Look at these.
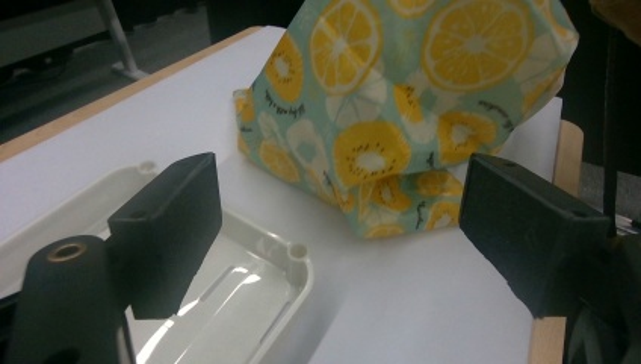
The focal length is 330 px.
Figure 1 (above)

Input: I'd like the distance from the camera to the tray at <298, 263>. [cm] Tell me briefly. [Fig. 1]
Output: Its depth is about 23.5 cm.
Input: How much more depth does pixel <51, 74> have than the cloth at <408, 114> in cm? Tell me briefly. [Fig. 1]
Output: About 150.9 cm further away.
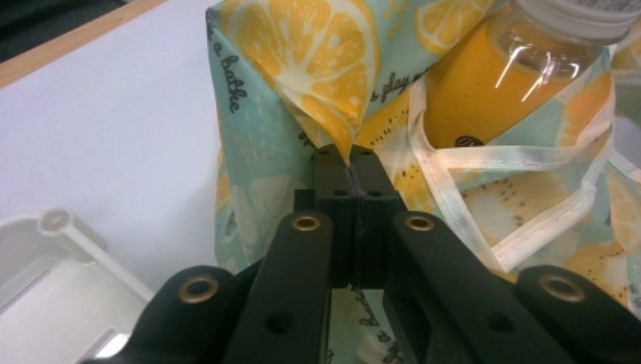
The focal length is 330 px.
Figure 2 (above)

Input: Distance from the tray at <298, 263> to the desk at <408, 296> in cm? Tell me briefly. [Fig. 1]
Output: 9.3 cm
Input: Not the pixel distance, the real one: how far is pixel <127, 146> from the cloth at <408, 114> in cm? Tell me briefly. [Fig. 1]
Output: Best guess: 31.3 cm.
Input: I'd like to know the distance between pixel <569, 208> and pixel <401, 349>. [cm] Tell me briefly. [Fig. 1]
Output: Straight line: 19.3 cm.
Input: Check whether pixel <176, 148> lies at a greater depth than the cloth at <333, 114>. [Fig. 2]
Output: Yep.
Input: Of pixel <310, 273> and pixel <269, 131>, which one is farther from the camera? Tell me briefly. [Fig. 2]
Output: Pixel <269, 131> is more distant.
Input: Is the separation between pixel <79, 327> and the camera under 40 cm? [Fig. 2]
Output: Yep.
